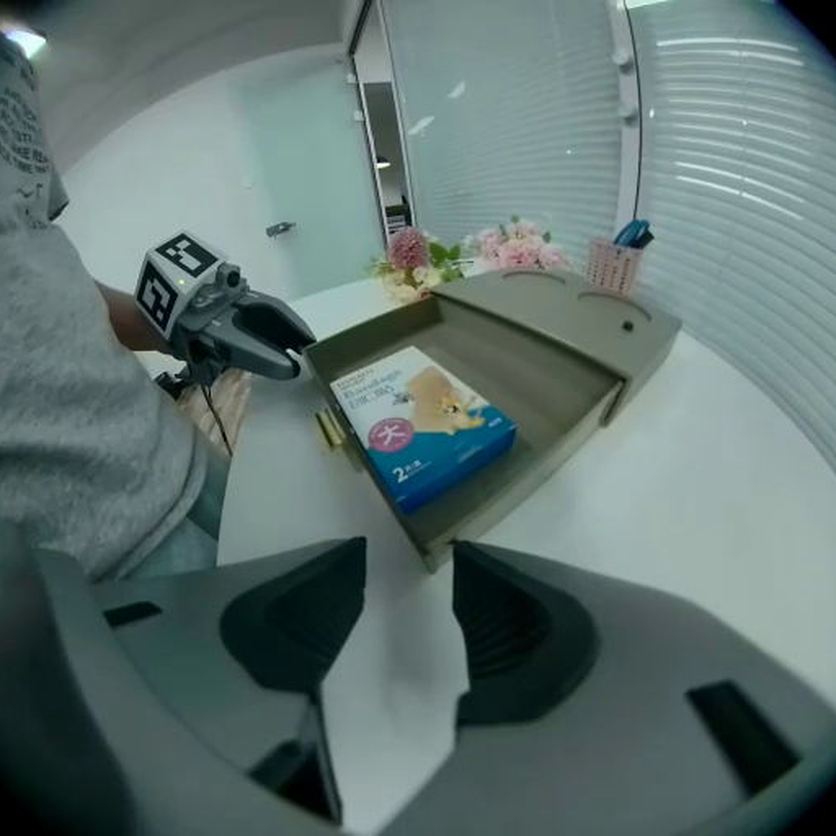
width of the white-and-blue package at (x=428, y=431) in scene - 7.5 centimetres
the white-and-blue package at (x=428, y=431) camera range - 14.4 centimetres
